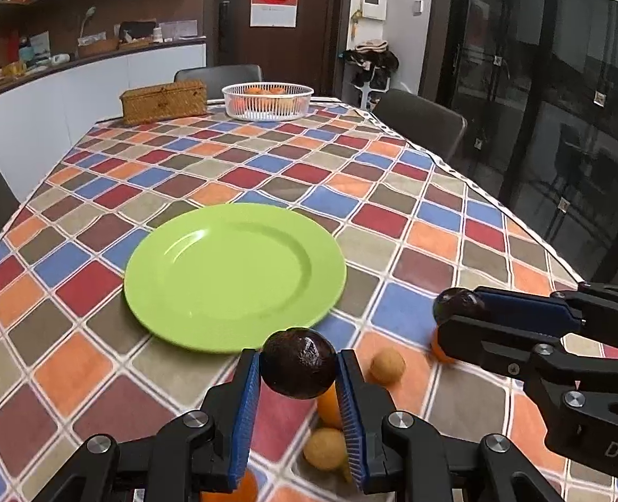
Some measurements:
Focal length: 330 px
Input: Depth to the empty green plate at pixel (x=174, y=287), please.
Output: Around 29.6 centimeters.
Input: Between the point at (x=363, y=61) and the point at (x=374, y=238), which is further from where the shot was taken?
Output: The point at (x=363, y=61).
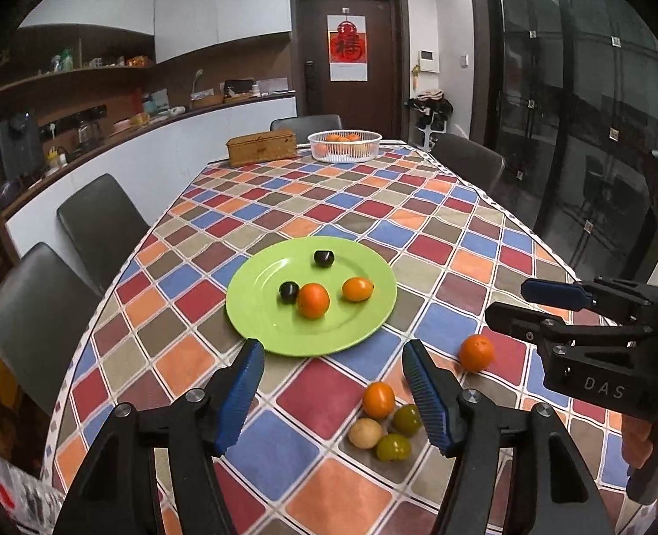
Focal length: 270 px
Input: Depth to the green plate at pixel (x=258, y=310), please.
Output: Around 32.3 centimeters.
Input: Between the desk at pixel (x=423, y=224) and the point at (x=122, y=302), which is further from where the shot was taken?
Output: The desk at pixel (x=423, y=224).
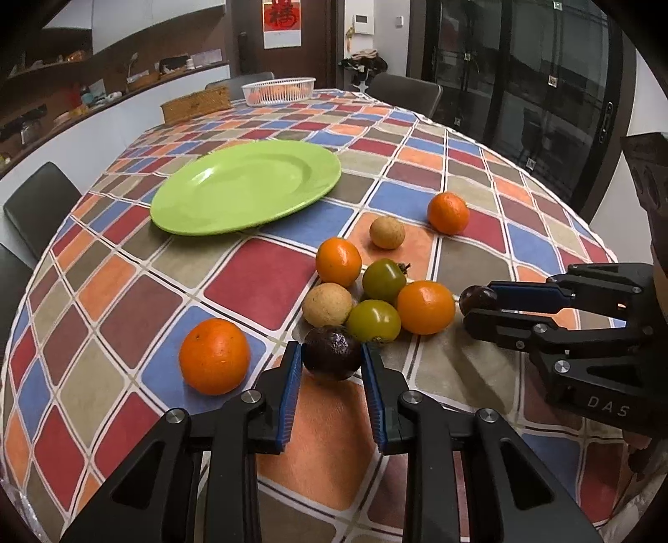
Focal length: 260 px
Input: Depth to the green plate at pixel (x=246, y=186), please.
Output: Around 26.4 centimeters.
Input: Between the point at (x=383, y=417) and the dark round fruit at pixel (x=332, y=353), which is further from where the shot was taken?
Output: The dark round fruit at pixel (x=332, y=353).
